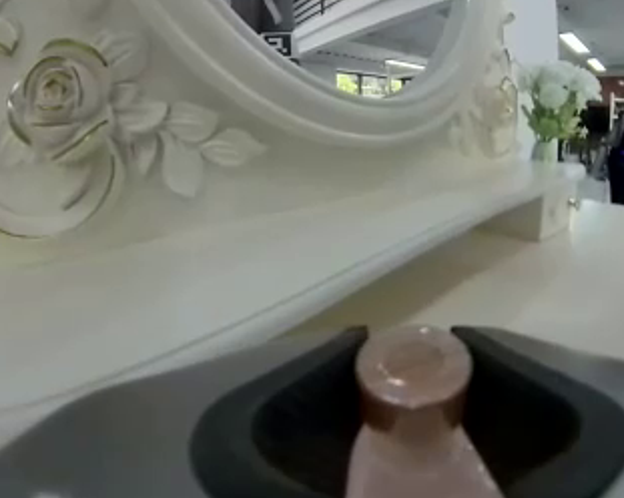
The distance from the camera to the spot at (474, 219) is 8.6 inches.
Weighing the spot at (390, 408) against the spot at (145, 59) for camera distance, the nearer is the spot at (390, 408).
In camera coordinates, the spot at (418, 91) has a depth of 11.5 inches.
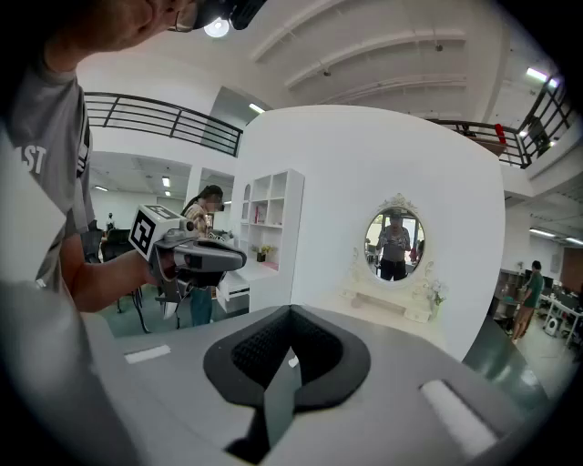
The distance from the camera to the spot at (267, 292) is 54.3 inches.
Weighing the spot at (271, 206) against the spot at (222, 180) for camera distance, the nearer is the spot at (271, 206).
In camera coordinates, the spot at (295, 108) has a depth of 68.9 inches.
